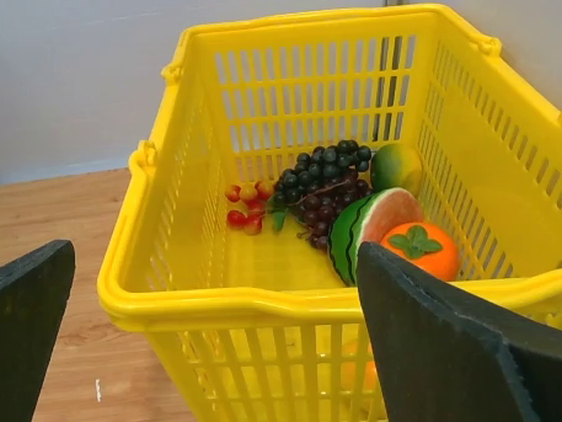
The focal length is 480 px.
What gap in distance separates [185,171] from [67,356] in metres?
0.25

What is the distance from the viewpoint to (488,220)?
46.4 cm

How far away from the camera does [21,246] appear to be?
63.4 centimetres

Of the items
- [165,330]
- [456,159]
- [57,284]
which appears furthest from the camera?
[456,159]

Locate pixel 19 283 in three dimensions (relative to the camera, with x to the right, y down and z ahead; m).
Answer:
(-0.062, 0.017, 0.108)

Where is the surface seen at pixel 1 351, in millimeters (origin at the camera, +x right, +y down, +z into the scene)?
(-61, 31, 100)

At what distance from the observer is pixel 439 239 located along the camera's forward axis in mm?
516

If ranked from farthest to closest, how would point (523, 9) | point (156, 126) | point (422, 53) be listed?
point (422, 53)
point (523, 9)
point (156, 126)

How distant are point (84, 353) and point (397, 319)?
467 mm

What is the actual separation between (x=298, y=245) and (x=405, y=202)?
139mm

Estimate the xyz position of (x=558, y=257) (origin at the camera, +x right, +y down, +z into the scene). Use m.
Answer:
(0.198, 0.033, 0.363)

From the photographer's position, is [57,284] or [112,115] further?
[112,115]

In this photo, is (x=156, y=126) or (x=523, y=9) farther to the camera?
(x=523, y=9)

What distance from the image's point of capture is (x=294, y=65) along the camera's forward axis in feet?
1.99

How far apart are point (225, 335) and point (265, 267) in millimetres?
307

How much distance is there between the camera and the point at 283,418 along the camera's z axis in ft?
1.18

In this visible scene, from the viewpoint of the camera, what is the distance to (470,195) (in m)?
0.50

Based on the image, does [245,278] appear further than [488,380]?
Yes

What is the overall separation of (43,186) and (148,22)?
314 millimetres

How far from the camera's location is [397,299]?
0.12m

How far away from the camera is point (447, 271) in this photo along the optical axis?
49.6cm

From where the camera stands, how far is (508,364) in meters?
0.07

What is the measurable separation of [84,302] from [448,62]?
0.50 meters
